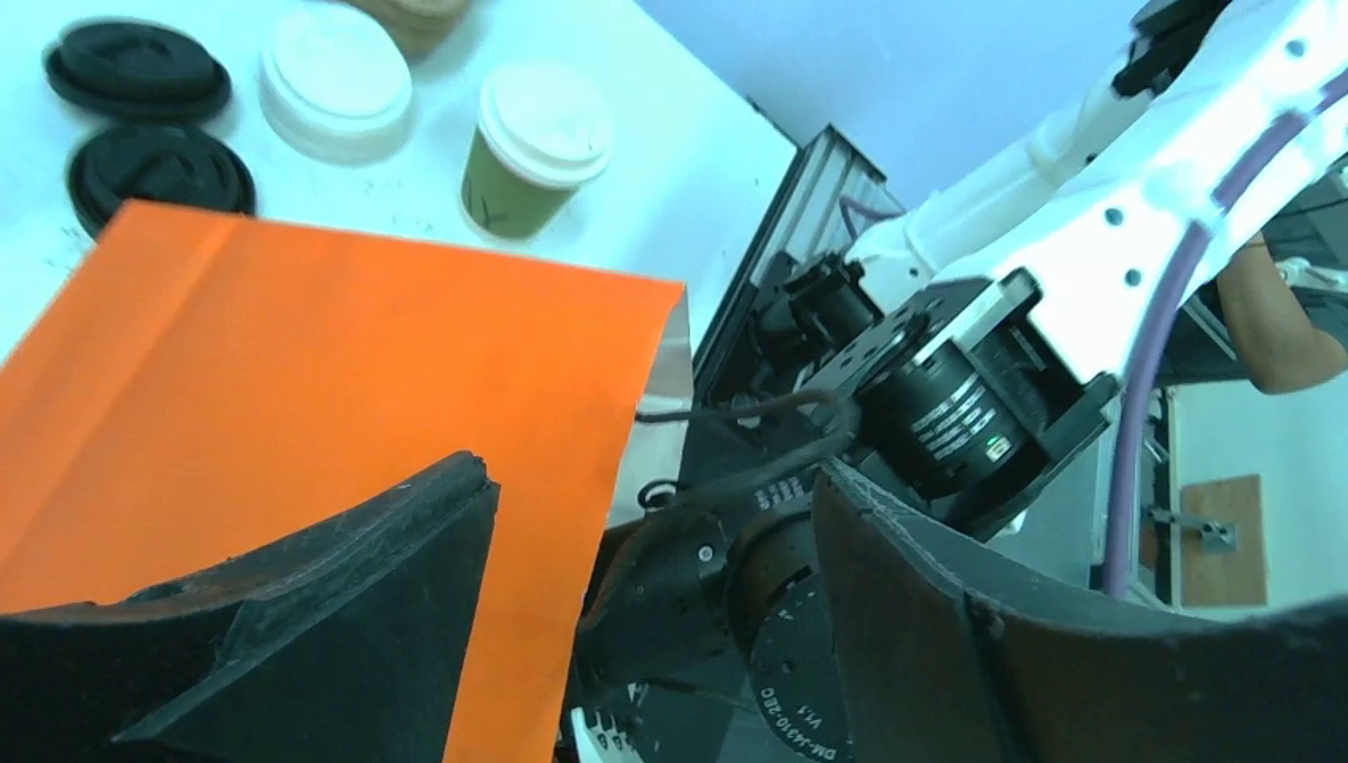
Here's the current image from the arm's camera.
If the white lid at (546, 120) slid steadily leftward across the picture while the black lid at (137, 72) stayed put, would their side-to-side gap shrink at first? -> yes
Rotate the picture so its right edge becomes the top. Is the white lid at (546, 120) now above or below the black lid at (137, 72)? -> above
